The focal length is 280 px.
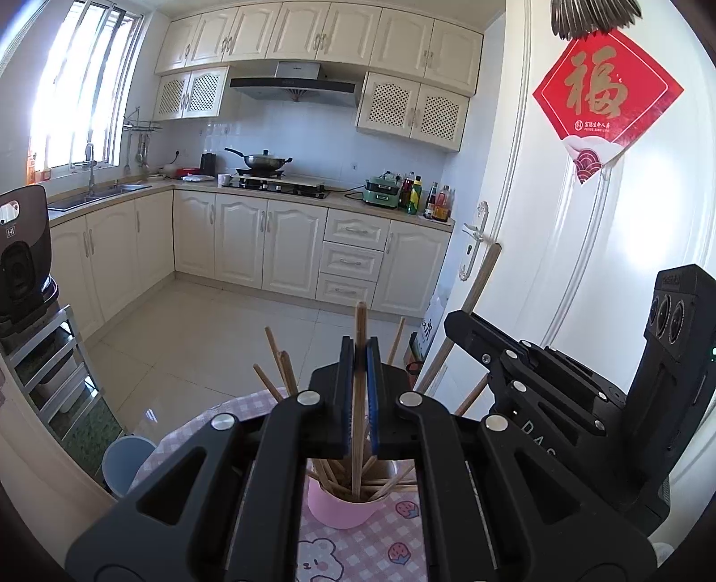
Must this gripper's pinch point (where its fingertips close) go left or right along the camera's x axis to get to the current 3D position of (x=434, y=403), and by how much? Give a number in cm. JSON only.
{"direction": "right", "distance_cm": 2.2}

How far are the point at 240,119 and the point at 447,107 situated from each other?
1.611 metres

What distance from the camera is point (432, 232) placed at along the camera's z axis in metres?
1.684

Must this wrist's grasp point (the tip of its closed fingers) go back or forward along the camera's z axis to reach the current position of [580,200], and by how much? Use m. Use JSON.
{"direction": "forward", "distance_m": 0.252}

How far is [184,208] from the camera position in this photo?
1.632 metres

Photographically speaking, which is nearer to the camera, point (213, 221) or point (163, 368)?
point (163, 368)

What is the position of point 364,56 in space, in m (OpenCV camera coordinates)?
(0.029, -1.425, 1.376)

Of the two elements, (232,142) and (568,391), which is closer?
(568,391)

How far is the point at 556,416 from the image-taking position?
0.077 meters

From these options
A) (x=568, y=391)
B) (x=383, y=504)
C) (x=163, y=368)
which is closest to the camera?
(x=568, y=391)

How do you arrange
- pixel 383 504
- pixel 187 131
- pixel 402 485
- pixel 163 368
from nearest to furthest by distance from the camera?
pixel 402 485 < pixel 383 504 < pixel 163 368 < pixel 187 131

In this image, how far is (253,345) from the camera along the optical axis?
142.7 cm

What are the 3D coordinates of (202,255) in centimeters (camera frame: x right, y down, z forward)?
(-114.7, -15.1, 178.2)

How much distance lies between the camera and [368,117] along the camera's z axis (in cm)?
164.5

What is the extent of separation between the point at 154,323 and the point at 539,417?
1840 mm

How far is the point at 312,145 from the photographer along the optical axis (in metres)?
1.952

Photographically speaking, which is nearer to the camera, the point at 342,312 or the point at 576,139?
the point at 576,139

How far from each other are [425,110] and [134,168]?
2.304 meters

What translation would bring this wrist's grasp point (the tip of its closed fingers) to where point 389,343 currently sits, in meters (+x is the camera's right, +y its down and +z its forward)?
(0.185, 0.382, 1.558)

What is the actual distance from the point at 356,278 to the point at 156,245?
1.434 metres

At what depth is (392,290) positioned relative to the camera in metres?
1.856

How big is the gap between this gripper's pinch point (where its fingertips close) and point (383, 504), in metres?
0.266

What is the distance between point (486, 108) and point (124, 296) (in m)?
2.480

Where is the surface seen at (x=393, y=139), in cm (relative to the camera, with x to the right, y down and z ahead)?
(24.8, -104.1, 191.4)

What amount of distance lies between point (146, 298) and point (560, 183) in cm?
219.0

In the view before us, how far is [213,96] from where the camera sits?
5.076 ft

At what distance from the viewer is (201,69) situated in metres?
1.434
